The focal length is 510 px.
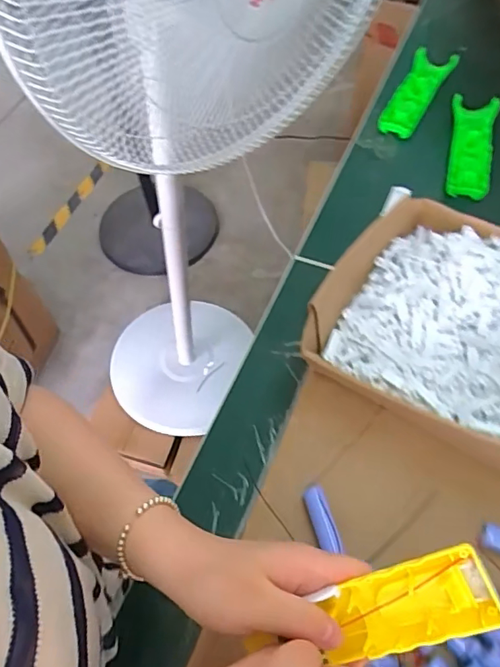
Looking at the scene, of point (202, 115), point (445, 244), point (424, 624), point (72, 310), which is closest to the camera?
point (424, 624)

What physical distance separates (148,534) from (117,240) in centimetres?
131.4

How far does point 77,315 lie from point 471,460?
3.927 ft

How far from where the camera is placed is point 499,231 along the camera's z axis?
0.526m

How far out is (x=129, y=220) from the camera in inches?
60.25

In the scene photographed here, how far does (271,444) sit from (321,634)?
21.0 centimetres

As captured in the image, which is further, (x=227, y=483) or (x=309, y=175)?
(x=309, y=175)

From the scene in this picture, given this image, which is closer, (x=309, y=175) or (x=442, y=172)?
(x=442, y=172)

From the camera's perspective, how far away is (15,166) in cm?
179.7

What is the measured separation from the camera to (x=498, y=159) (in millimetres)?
681

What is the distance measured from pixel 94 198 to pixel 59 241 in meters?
0.172

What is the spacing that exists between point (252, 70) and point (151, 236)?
1002 millimetres

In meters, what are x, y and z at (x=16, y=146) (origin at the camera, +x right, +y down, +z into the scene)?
(-0.839, -0.660, 1.848)

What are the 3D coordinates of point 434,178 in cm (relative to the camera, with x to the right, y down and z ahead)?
(23.1, -19.0, 66.7)

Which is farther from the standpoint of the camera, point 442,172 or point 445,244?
point 442,172

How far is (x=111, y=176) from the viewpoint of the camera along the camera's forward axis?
5.250 feet

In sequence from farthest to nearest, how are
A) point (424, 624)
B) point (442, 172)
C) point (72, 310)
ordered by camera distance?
point (72, 310)
point (442, 172)
point (424, 624)

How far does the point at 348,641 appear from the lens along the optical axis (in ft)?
0.883

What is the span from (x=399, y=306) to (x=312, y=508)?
0.210 m

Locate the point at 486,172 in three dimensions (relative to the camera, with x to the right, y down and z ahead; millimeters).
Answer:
(277, -186, 628)

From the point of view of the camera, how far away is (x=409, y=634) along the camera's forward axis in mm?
269

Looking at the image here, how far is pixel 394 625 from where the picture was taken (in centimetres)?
27.4

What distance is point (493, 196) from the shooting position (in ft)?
2.223
